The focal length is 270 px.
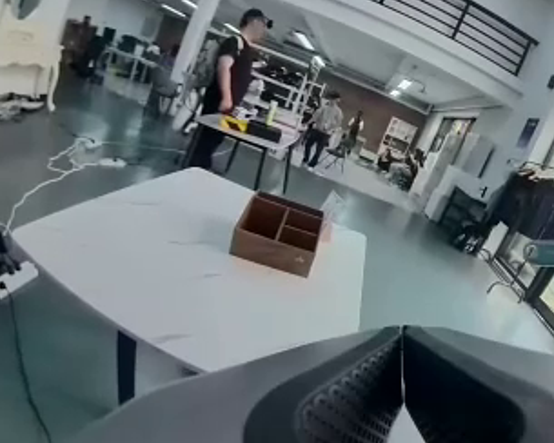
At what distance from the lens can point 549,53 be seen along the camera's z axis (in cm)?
220.9

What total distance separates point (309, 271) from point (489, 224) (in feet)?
10.91

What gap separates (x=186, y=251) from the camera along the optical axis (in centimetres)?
65.2

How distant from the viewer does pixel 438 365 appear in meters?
0.07

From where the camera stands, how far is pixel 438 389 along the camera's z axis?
0.07 m

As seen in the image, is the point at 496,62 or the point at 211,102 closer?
the point at 211,102

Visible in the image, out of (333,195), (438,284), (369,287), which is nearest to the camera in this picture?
(333,195)

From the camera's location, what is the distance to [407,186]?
15.662ft

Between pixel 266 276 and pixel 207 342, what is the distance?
22.3 centimetres

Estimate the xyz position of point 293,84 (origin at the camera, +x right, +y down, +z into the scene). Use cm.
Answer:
(15.0, -219.5, 423.4)

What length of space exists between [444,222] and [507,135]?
176.4 centimetres

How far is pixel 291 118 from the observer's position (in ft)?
14.38

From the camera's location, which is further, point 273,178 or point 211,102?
point 273,178

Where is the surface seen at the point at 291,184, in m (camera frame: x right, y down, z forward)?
(0.179, -0.490, 3.709)

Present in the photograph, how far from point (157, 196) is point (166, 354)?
1.674ft

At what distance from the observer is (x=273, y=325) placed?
517 millimetres

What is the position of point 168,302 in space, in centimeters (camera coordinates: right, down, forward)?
(-19.5, 14.0, 50.8)

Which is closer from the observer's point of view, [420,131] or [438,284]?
[438,284]

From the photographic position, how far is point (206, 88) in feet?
7.72

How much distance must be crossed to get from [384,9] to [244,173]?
3.06 metres

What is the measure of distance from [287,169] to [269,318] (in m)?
2.68

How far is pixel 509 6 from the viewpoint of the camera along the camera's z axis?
2.52m

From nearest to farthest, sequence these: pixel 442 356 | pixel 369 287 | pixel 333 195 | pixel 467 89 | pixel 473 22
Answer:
1. pixel 442 356
2. pixel 333 195
3. pixel 369 287
4. pixel 473 22
5. pixel 467 89
